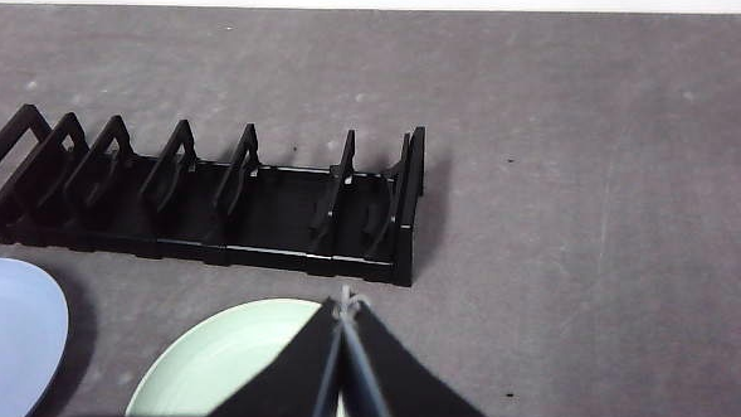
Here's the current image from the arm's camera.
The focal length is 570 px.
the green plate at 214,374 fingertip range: 345 mm
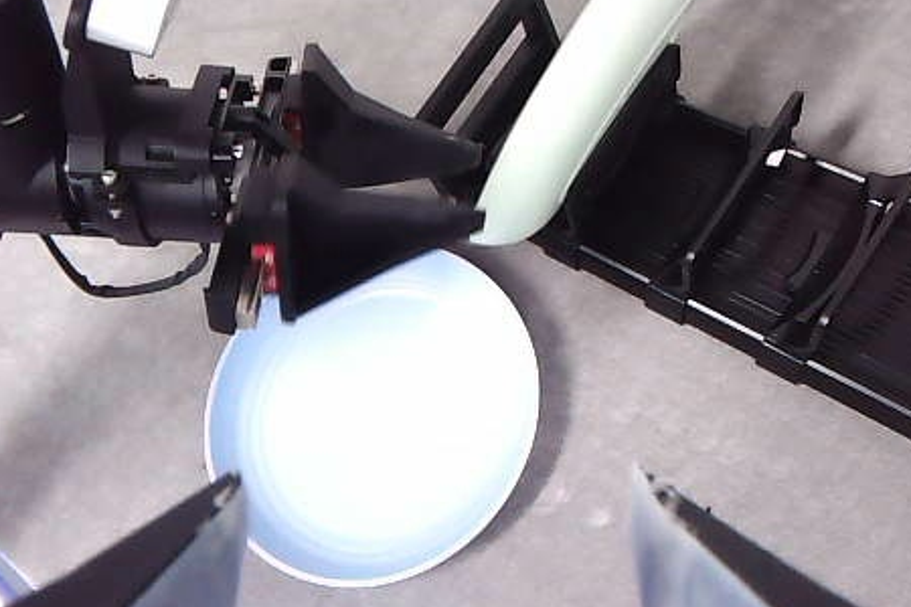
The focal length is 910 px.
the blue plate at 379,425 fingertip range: 397 mm
